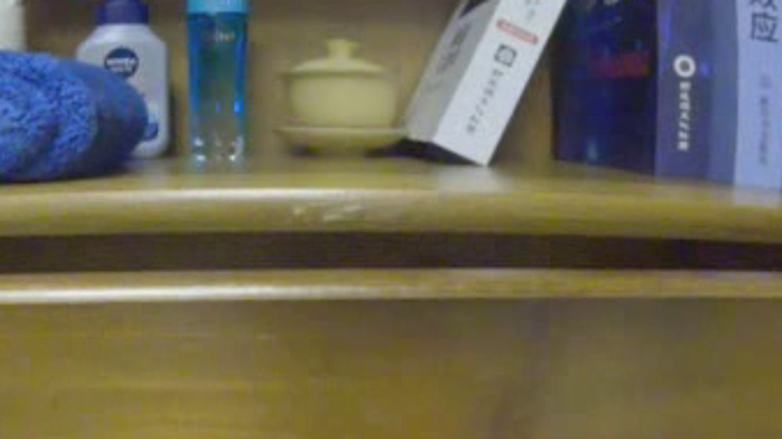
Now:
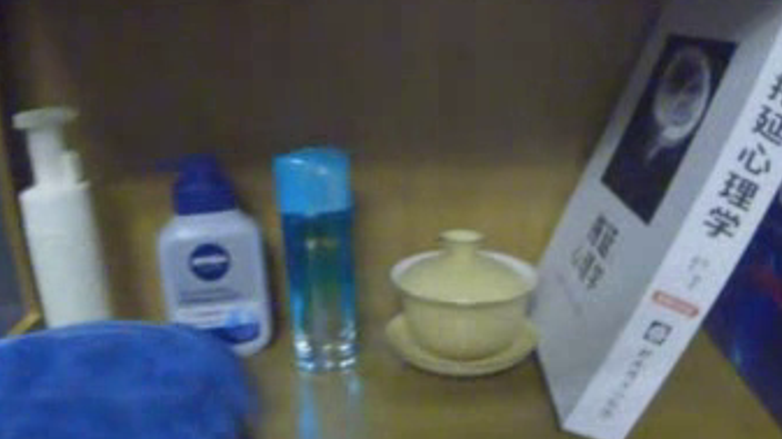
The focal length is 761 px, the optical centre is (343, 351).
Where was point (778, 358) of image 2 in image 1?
[623, 120]
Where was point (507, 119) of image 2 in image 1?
out of view
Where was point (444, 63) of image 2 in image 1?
out of view
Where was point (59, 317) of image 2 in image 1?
out of view
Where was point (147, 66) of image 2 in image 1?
out of view
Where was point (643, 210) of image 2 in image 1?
out of view
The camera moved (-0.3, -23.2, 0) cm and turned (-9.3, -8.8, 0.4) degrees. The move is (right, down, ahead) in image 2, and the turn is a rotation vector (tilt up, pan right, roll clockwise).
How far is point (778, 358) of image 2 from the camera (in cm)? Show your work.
Same point in image 1: (623, 120)
Lens distortion: too large to triangulate
Depth ~ 36.0 cm
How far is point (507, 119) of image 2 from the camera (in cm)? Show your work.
Same point in image 1: out of view, so can't triangulate
Depth ~ 45.7 cm
